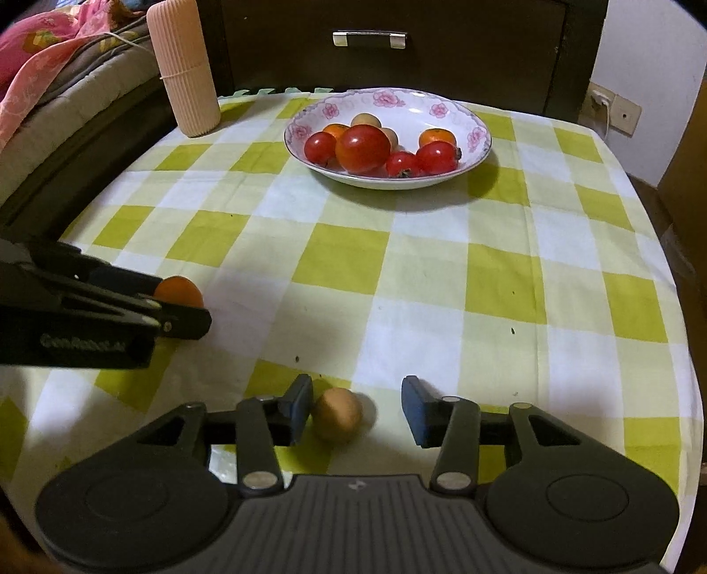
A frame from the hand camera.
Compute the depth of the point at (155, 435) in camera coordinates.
Approximately 7 cm.
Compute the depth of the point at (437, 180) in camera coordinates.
Approximately 21 cm.
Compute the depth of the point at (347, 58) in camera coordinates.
Approximately 33 cm.
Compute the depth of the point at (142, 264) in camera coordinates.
Approximately 22 cm.
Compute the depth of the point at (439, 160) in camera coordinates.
Approximately 23 cm.
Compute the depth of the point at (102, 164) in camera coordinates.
Approximately 29 cm.
